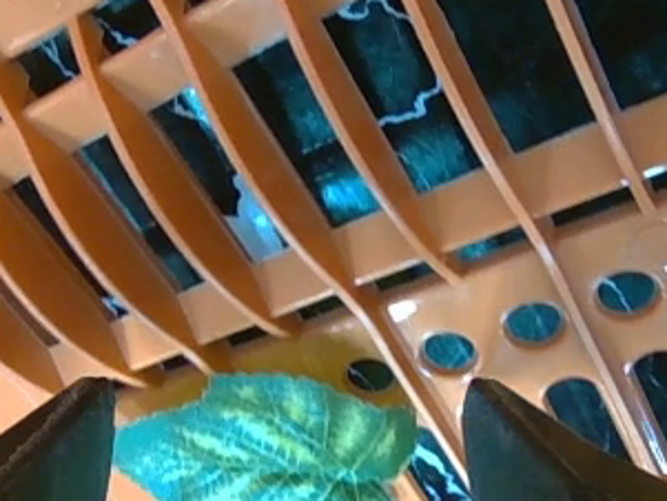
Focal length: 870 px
Measured from the camera, the point at [353, 1] is 12.0 centimeters away.
The z-distance from the camera to the point at [621, 273] is 14.3 centimeters.
A straight line from the point at [446, 1] to the point at [185, 167] would be 4.9 centimeters long.
